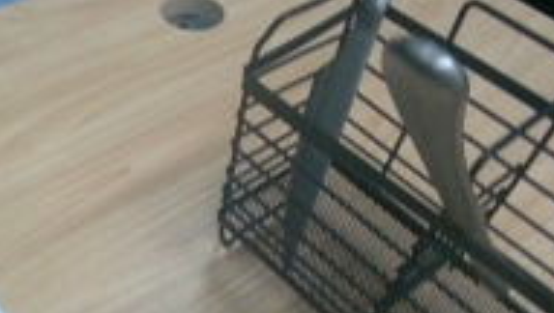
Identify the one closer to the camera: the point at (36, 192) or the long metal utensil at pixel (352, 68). long metal utensil at pixel (352, 68)
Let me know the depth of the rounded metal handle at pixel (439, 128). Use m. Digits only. 0.137
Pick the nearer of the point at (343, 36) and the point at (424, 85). point at (424, 85)
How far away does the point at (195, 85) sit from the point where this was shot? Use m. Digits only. 0.438
